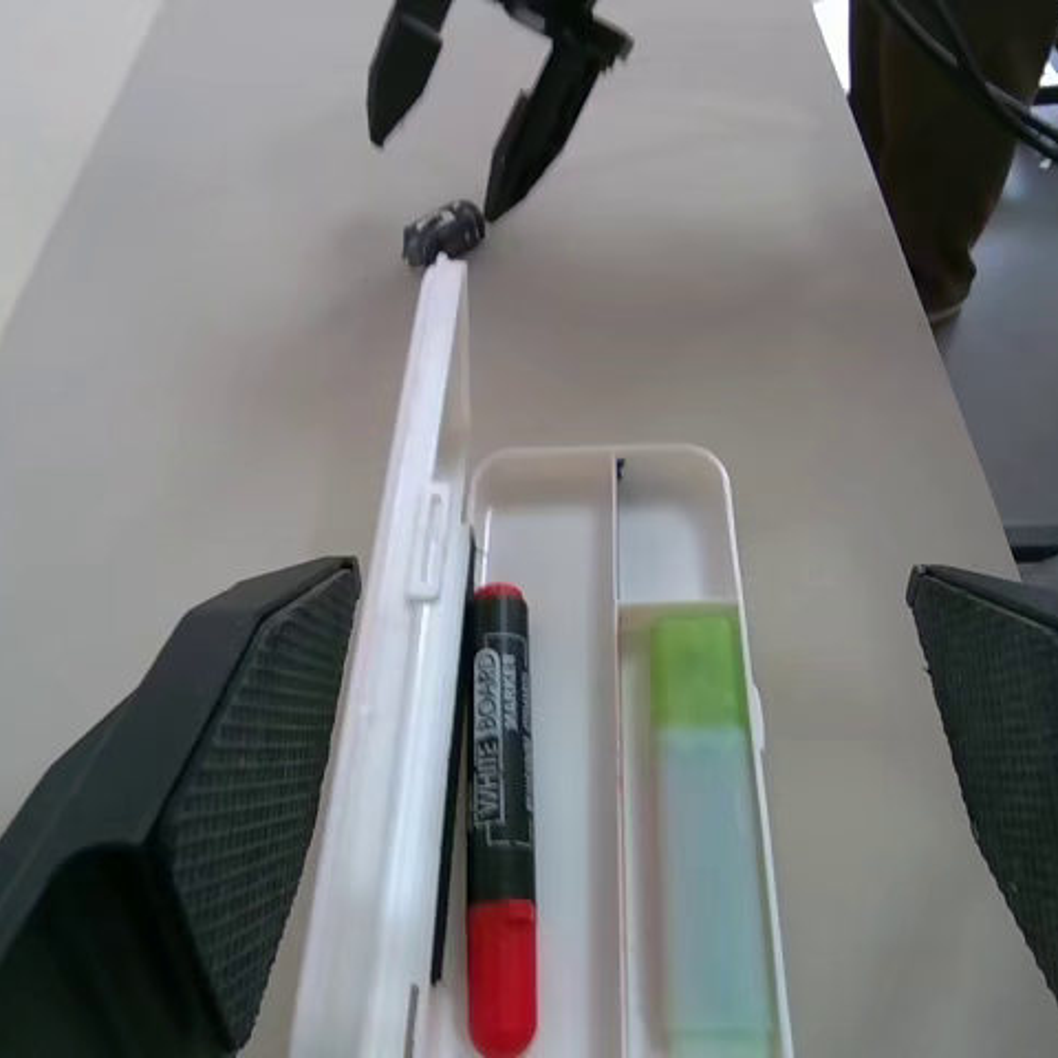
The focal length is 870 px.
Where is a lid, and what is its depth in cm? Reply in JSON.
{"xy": [382, 832], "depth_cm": 14.1}
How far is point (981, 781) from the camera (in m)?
0.087
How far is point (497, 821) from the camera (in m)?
0.222
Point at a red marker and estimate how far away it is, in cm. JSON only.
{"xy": [499, 754], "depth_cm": 23.1}
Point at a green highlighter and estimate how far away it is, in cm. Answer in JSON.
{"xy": [719, 1003], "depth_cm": 20.7}
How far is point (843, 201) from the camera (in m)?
0.374
